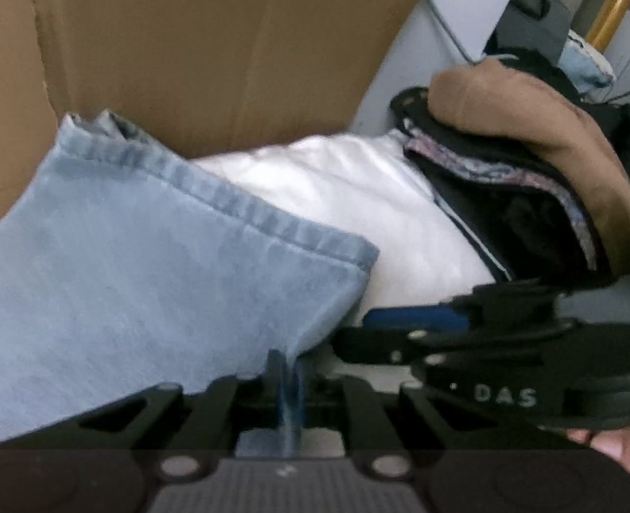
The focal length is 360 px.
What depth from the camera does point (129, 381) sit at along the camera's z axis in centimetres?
14.1

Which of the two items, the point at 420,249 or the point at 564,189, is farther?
the point at 420,249

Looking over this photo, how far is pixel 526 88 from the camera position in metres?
0.205

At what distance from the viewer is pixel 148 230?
0.181 metres

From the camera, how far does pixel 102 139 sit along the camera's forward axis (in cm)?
16.7

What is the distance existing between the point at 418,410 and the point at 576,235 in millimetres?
169

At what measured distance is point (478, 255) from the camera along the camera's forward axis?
0.817 ft

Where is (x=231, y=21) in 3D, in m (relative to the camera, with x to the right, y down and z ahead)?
(-0.043, -0.128, 0.165)

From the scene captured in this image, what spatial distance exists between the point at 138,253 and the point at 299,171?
0.115 m

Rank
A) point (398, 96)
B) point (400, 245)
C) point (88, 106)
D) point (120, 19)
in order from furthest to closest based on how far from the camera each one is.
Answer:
point (398, 96)
point (400, 245)
point (88, 106)
point (120, 19)

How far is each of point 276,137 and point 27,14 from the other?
19.6 cm

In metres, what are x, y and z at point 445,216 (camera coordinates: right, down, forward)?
(0.098, -0.030, 0.260)

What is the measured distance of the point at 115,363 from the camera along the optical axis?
0.144 metres

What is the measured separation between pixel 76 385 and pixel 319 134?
0.817ft

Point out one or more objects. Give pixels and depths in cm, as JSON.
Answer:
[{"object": "light-blue denim garment", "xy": [105, 272], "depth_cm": 16.4}]

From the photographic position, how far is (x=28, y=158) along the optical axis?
0.167 meters

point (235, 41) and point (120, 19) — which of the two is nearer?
point (120, 19)

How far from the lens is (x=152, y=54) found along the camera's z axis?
6.30 inches
